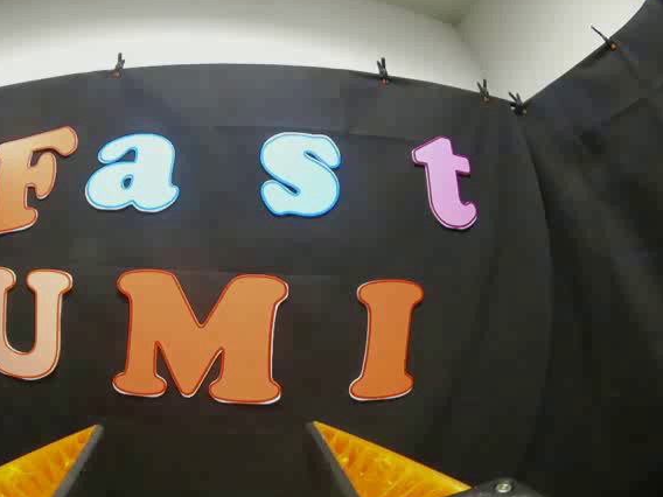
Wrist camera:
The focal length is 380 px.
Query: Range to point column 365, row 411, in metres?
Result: It's about 0.740 m away.
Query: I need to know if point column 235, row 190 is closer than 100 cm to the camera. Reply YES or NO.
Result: YES
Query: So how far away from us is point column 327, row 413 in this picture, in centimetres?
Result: The depth is 71.7 cm.
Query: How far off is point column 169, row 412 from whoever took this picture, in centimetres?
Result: 63.7 cm.
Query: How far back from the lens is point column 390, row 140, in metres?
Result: Approximately 0.886 m.
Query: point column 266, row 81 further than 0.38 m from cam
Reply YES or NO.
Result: YES
